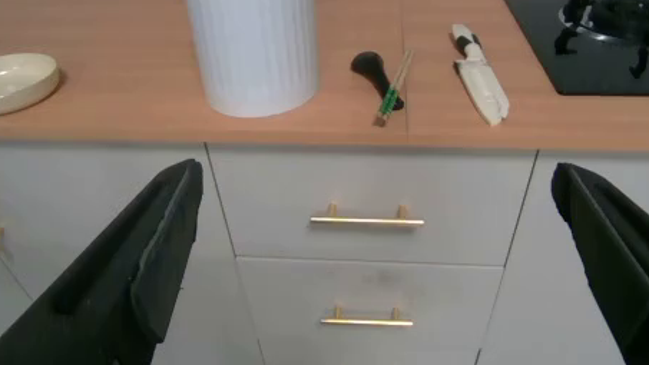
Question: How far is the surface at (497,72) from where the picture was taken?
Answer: roughly 60.4 centimeters

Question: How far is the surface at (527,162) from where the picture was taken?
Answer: roughly 52.2 centimeters

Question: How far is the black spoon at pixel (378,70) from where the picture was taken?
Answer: roughly 58.0 centimeters

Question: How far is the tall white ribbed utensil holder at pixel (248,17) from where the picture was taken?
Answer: roughly 47.0 centimeters

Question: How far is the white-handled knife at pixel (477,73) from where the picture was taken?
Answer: roughly 57.2 centimeters

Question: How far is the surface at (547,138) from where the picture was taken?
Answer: roughly 49.7 centimeters

